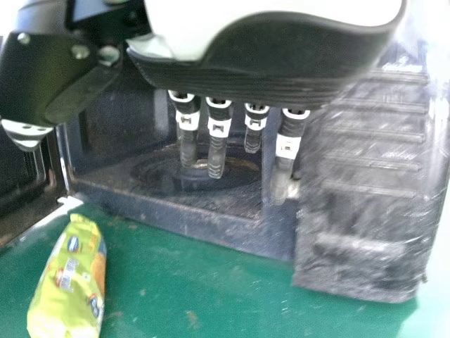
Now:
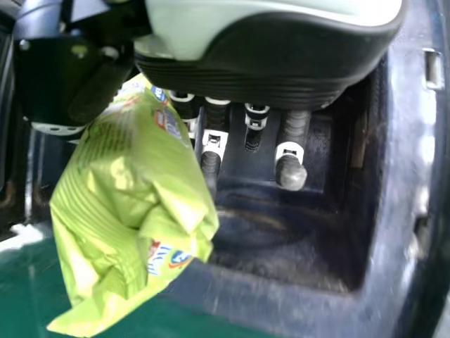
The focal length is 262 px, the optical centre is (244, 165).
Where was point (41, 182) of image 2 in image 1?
[71, 166]
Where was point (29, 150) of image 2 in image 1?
[58, 145]
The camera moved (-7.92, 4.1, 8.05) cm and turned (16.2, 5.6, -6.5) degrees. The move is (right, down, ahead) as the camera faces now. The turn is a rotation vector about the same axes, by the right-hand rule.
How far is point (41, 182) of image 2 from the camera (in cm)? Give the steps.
Match in image 1: (71, 166)
Lens distortion: too large to triangulate
Depth ≈ 21.4 cm
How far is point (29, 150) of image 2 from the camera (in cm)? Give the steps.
Match in image 1: (58, 145)
Lens distortion: too large to triangulate
Depth ≈ 20.8 cm
